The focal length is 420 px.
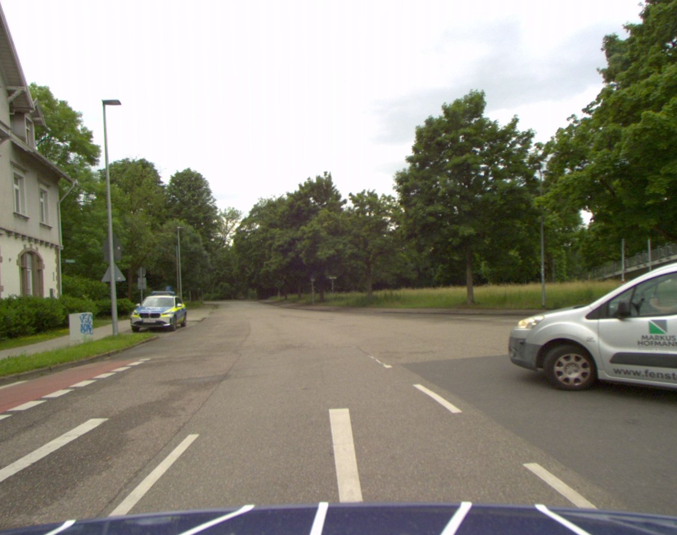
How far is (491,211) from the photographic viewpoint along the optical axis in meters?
24.2

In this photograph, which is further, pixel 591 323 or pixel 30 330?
pixel 30 330

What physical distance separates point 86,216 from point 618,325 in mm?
38690

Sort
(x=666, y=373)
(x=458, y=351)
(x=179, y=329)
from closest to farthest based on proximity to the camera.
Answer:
(x=666, y=373) → (x=458, y=351) → (x=179, y=329)

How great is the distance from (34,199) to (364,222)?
2068cm

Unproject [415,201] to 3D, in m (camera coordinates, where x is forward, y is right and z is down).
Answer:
(23.52, 4.12, -3.54)

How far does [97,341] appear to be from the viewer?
50.3 feet

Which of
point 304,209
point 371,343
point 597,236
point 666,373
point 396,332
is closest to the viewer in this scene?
point 666,373

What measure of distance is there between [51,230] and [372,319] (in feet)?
62.6

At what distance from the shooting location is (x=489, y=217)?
80.6ft

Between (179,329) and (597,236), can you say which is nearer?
(179,329)

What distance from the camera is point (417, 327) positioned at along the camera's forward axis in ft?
53.3

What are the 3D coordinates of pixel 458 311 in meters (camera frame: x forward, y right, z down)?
(24.58, 6.85, 2.60)

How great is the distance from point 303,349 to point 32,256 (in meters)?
18.8

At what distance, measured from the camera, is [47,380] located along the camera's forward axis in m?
8.90

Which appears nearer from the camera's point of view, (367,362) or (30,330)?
(367,362)

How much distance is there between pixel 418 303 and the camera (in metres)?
32.5

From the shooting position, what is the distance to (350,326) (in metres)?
17.8

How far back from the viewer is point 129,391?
7.19 m

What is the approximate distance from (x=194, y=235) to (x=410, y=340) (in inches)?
1789

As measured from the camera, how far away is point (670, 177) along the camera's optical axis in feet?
49.5

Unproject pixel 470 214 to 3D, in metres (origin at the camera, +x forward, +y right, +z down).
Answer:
(23.76, 7.21, -2.87)

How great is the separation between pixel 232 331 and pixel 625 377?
15.5m
